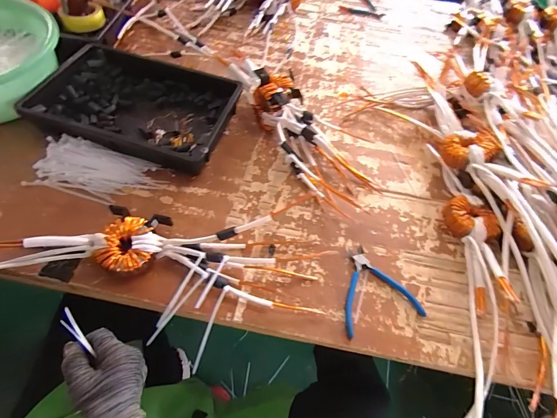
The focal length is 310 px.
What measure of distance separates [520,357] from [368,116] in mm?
543

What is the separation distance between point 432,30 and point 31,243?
1.175 meters

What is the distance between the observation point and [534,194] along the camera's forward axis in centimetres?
55.1

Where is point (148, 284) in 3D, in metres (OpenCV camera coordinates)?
(-0.201, 0.116, 0.480)

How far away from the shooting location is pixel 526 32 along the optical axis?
89.9 cm

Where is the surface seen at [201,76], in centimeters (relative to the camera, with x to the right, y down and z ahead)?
(-17.3, -29.6, 69.7)

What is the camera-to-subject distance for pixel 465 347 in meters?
0.475

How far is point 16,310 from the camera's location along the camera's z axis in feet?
2.518

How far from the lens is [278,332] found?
46.1 centimetres

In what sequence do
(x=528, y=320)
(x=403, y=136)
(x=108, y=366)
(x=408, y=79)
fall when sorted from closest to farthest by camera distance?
(x=108, y=366)
(x=528, y=320)
(x=403, y=136)
(x=408, y=79)

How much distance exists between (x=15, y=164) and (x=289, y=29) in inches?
30.52

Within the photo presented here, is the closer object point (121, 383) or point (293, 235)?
point (121, 383)

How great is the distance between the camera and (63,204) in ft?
1.780

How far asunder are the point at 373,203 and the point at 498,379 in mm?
331

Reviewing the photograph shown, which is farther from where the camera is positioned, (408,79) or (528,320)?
(408,79)

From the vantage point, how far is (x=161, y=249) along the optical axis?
481 mm

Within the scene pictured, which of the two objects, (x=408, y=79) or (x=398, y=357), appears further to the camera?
(x=408, y=79)

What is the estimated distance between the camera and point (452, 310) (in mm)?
505

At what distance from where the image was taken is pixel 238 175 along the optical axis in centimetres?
61.5

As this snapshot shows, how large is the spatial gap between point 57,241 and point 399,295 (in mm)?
533

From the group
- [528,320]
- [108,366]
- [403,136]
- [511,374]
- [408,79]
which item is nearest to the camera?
[108,366]

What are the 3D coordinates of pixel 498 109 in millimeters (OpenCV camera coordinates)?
(451, -203, 639)

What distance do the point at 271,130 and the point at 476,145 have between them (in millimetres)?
402
